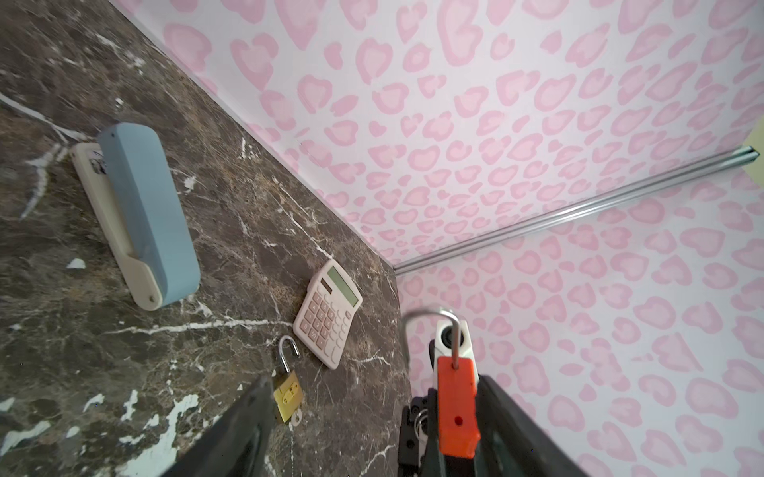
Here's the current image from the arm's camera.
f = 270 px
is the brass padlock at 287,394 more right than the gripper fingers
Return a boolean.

False

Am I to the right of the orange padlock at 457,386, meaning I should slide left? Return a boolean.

False

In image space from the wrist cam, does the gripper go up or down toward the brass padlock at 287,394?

The gripper should go down.

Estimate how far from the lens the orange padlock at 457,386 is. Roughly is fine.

Roughly 154 millimetres from the viewpoint.

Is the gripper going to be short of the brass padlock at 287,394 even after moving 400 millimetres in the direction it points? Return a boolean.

False

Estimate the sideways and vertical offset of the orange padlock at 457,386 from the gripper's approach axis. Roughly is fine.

The gripper should go 51 millimetres to the right and 53 millimetres down.

